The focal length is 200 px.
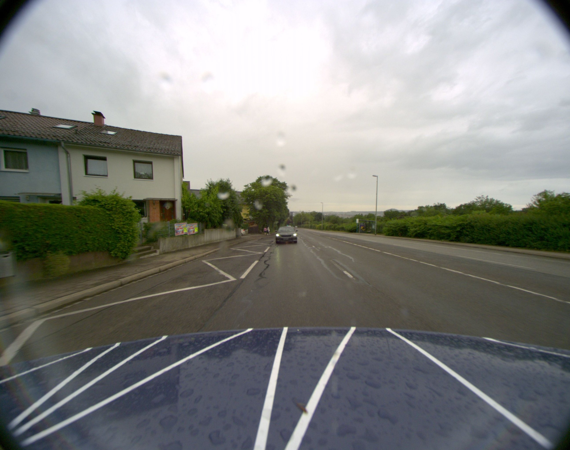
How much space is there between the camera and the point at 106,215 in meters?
7.22

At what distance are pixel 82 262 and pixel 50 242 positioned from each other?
126cm

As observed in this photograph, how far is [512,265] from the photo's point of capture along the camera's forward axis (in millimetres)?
8164

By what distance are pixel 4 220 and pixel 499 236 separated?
24.9 meters

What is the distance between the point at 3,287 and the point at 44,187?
36.6 ft

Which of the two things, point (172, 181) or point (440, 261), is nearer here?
point (440, 261)

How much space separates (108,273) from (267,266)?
548 centimetres

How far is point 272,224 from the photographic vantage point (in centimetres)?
4422

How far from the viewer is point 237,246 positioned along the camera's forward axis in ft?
53.2

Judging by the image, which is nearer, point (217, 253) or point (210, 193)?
point (217, 253)

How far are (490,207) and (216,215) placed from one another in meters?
104

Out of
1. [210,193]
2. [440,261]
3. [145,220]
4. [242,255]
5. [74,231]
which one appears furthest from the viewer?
[210,193]

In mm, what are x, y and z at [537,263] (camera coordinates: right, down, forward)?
(11115, 1595, 8839)

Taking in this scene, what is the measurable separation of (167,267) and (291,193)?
140 feet

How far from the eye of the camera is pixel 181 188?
54.7 feet

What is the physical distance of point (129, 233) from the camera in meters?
7.95

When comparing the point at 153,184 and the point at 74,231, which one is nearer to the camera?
the point at 74,231

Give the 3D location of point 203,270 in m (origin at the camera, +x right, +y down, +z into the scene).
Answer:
(-3.15, 1.65, 7.66)

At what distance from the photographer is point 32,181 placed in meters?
11.7

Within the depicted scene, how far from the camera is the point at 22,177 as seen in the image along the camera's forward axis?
37.7 ft

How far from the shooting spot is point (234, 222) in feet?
71.6

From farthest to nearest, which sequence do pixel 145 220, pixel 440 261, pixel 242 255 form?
pixel 145 220, pixel 242 255, pixel 440 261

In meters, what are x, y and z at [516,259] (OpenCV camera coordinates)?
(11.14, 1.57, 9.66)
